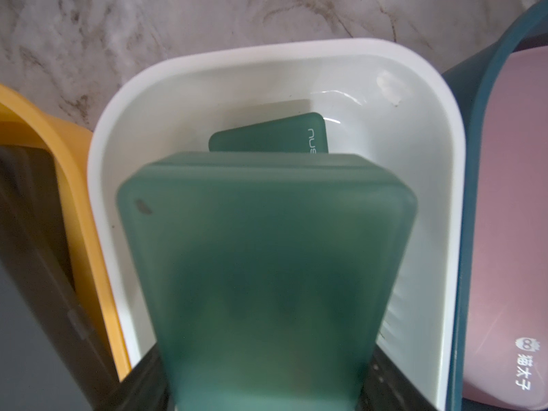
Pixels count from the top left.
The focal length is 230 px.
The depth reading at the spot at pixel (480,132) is 9.3 centimetres.
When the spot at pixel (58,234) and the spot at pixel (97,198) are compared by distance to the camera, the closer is the spot at pixel (97,198).
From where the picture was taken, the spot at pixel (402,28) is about 15.0 centimetres away.
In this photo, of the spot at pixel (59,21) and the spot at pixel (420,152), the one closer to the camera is the spot at pixel (420,152).
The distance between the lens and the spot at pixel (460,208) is 9.4 centimetres.
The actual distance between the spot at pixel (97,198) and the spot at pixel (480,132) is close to 15.2 centimetres.
